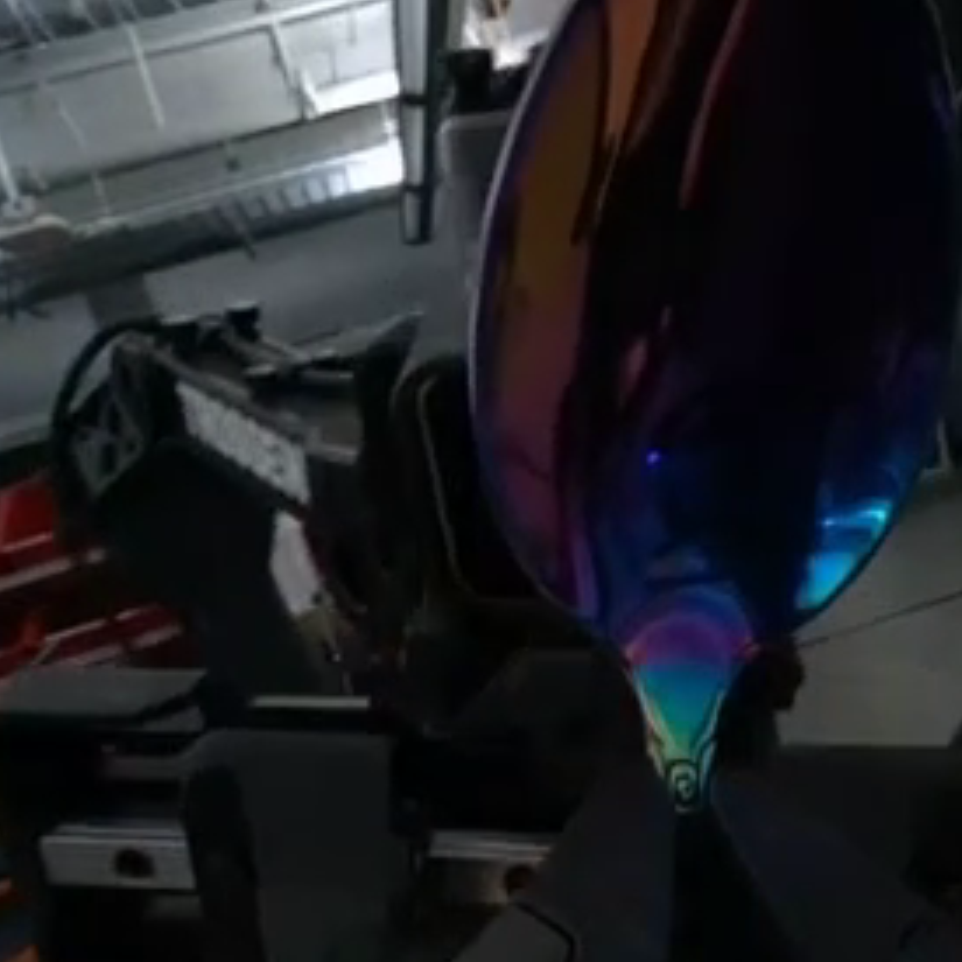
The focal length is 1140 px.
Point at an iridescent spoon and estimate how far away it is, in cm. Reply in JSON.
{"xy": [718, 292], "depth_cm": 9.9}
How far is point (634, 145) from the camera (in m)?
0.10
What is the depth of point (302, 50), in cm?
453.6
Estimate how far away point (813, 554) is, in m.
0.10
